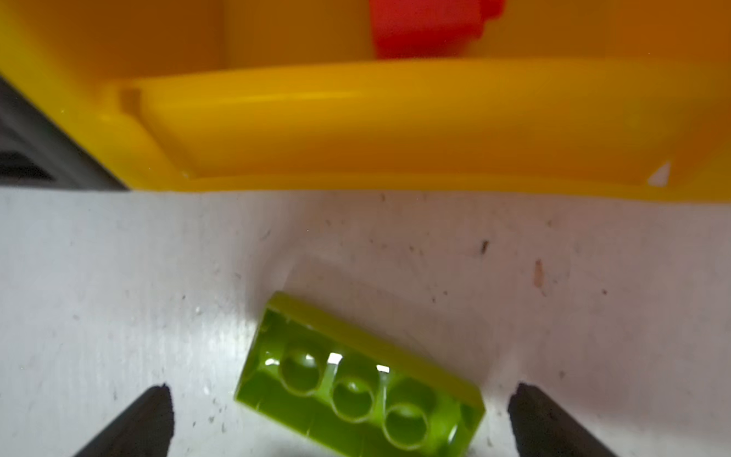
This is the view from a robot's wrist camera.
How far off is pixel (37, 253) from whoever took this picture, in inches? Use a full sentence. The range from the camera to pixel (37, 253) is 4.9 inches.
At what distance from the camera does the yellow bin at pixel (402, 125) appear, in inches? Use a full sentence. Relative to the camera, the yellow bin at pixel (402, 125) sits at a depth of 2.4 inches.
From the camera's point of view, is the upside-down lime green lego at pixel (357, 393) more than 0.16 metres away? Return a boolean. False
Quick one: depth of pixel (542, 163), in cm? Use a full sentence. The estimated depth of pixel (542, 163) from the camera is 6.6 centimetres.
